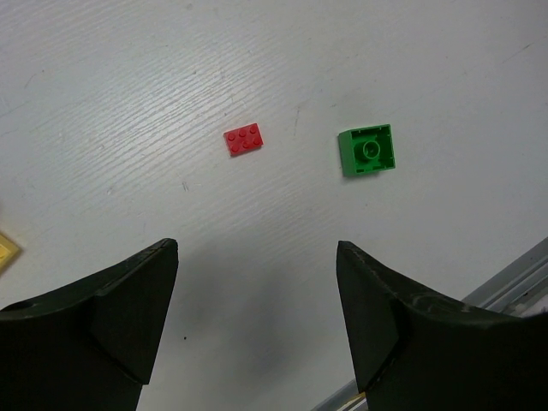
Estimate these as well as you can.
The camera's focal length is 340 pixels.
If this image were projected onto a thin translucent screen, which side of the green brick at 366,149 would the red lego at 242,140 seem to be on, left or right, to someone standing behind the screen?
right
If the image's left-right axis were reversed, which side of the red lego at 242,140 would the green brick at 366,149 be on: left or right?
left
